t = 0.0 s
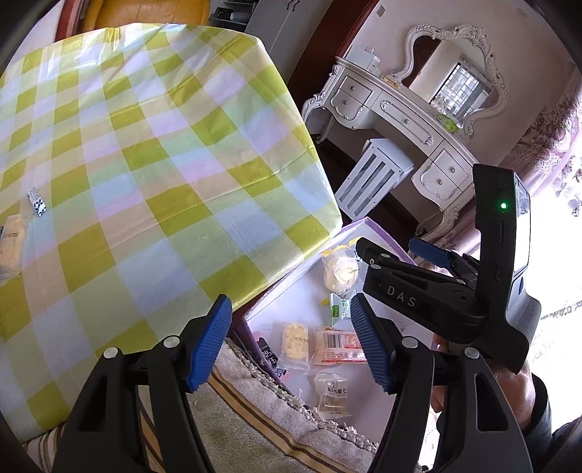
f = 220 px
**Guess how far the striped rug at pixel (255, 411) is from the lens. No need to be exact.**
12 centimeters

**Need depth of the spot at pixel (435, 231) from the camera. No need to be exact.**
115 centimeters

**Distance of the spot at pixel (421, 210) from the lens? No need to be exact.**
158 centimeters

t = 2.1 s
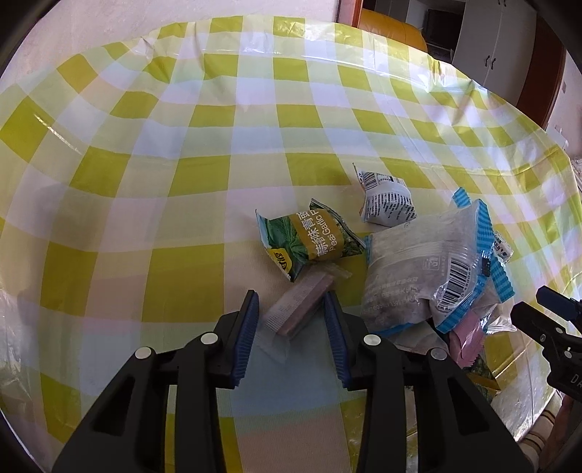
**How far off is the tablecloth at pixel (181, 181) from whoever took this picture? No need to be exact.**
19 centimeters

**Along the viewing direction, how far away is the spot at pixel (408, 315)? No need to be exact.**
9 centimeters

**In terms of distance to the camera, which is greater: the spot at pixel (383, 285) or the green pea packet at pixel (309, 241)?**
the green pea packet at pixel (309, 241)

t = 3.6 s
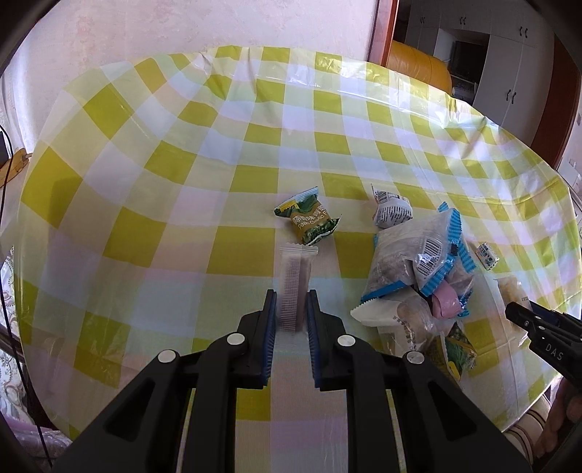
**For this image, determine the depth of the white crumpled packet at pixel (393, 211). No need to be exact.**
22 centimeters

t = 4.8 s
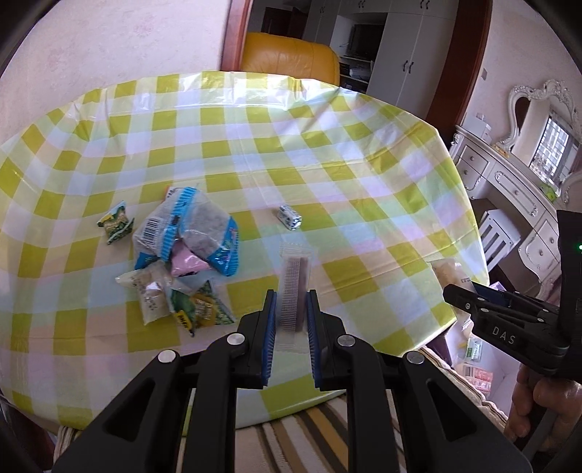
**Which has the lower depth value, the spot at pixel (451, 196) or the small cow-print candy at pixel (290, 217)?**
the small cow-print candy at pixel (290, 217)

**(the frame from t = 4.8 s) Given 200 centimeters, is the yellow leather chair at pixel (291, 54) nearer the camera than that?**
yes

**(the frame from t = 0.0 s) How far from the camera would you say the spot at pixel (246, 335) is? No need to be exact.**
19 centimeters

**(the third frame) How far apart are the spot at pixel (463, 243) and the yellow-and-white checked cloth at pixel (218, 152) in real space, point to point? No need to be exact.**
30 centimeters

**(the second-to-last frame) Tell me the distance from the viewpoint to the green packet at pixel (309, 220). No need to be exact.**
21 centimeters

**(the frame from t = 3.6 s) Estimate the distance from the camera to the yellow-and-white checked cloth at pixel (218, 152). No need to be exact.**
28 centimeters

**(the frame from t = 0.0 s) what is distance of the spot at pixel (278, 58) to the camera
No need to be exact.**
142 centimeters

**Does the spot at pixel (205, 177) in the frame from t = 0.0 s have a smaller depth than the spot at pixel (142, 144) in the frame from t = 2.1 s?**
no

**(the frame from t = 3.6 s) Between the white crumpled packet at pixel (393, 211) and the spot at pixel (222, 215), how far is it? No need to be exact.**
18 centimeters

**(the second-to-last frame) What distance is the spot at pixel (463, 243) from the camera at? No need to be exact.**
14 centimeters

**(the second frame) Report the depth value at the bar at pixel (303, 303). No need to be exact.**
12 centimeters

